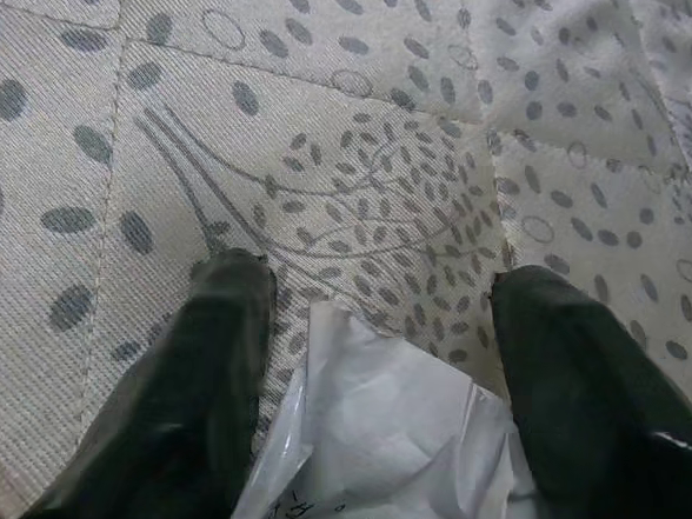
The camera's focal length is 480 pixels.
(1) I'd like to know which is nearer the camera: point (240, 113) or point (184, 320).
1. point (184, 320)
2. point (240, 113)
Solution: 1. point (184, 320)
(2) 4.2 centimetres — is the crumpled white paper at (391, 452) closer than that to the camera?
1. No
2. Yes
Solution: 1. No
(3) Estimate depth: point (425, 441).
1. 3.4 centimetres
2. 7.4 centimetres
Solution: 2. 7.4 centimetres
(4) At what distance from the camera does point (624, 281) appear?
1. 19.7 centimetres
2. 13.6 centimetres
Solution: 2. 13.6 centimetres
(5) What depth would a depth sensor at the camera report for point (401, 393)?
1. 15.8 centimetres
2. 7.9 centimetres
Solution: 2. 7.9 centimetres
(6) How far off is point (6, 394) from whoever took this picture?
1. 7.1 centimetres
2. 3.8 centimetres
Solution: 1. 7.1 centimetres
